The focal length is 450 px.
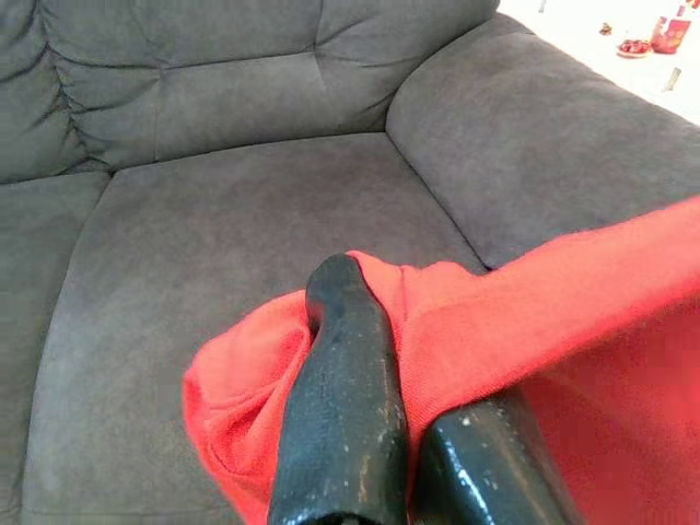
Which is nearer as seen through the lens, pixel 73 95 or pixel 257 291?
pixel 257 291

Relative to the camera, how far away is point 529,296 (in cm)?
6.2

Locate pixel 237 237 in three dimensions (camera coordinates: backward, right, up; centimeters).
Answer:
(-52.5, -13.6, 2.8)

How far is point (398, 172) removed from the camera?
633 mm

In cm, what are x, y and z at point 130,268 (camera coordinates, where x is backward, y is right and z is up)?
(-50.5, -25.3, -0.8)

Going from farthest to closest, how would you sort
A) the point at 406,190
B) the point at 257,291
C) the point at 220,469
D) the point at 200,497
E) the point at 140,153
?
the point at 140,153, the point at 406,190, the point at 257,291, the point at 200,497, the point at 220,469

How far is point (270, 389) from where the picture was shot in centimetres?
9.1

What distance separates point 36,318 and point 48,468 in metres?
0.163

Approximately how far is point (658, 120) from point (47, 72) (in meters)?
0.799

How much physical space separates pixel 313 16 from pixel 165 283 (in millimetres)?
445

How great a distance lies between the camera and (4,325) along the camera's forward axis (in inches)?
18.17

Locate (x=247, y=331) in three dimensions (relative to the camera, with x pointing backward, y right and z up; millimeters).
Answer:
(-106, -25, -17)

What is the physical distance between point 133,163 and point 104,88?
114 mm

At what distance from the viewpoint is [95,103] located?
2.173 ft

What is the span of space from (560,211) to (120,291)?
46.5cm

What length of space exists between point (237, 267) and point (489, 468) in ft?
1.509

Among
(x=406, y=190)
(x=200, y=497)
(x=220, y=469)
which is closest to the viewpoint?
(x=220, y=469)

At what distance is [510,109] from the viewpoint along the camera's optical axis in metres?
0.547

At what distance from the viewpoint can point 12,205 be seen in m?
0.614

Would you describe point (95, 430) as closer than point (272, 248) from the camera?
Yes

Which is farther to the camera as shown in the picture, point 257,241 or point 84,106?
point 84,106

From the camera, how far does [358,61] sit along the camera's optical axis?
2.249 ft

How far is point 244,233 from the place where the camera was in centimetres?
53.1
